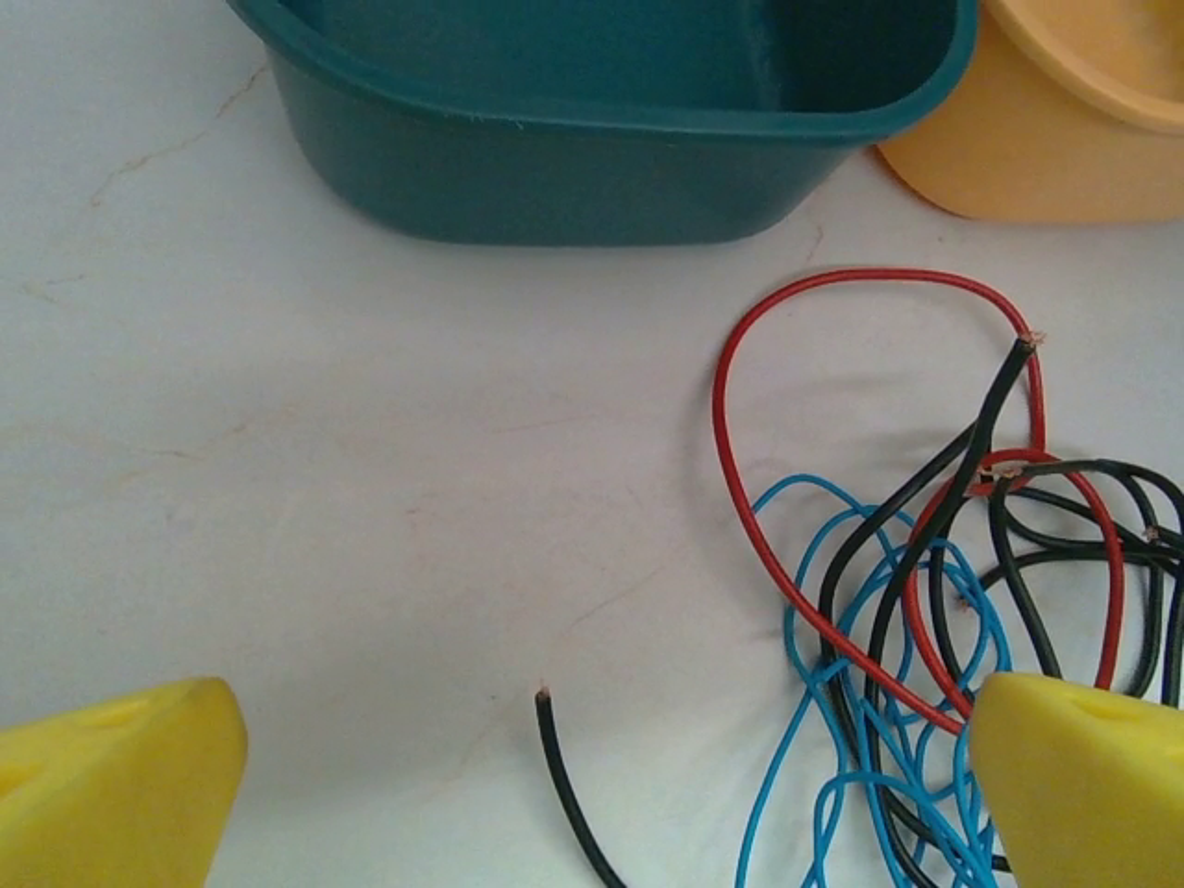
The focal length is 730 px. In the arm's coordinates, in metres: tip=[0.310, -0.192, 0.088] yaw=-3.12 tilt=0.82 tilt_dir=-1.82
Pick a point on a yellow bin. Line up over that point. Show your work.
Yellow bin: pixel (1062, 121)
Where the gripper would land: (517, 707)
Offset right in the picture ≈ 0.123 m
Offset up in the picture ≈ 0.134 m
Picture right, in the arm's axes = (cos(yaw), sin(yaw)) = (cos(-3.12), sin(-3.12)) = (-1.000, -0.022)
Picture up, in the arm's axes = (-sin(yaw), cos(yaw)) = (0.022, -1.000)
Move = offset right × picture right + offset up × picture up = 0.123 × (-1.000, -0.022) + 0.134 × (0.022, -1.000) = (-0.120, -0.137) m
New position = tip + move = (0.310, -0.192) + (-0.120, -0.137) = (0.190, -0.329) m
Distance to move = √((-0.120)² + (-0.137)²) = 0.182 m
Lined up to begin with (within 0.02 m)? 0.182 ≥ 0.02, so no
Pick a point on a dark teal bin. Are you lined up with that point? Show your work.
Dark teal bin: pixel (474, 121)
Where the gripper would land: (517, 707)
Offset right in the picture ≈ -0.020 m
Offset up in the picture ≈ 0.095 m
Picture right, in the arm's axes = (cos(yaw), sin(yaw)) = (cos(-3.12), sin(-3.12)) = (-1.000, -0.022)
Picture up, in the arm's axes = (-sin(yaw), cos(yaw)) = (0.022, -1.000)
Move = offset right × picture right + offset up × picture up = -0.020 × (-1.000, -0.022) + 0.095 × (0.022, -1.000) = (0.022, -0.095) m
New position = tip + move = (0.310, -0.192) + (0.022, -0.095) = (0.332, -0.287) m
Distance to move = √(0.022² + (-0.095)²) = 0.098 m
Lined up (within 0.02 m)? 0.098 ≥ 0.02, so no
